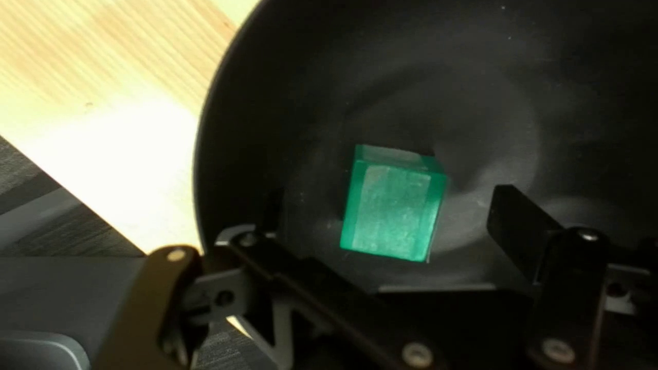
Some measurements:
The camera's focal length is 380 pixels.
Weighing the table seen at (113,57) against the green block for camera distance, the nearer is the green block.
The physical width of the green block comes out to 4 cm.
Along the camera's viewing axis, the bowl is 15 cm out.
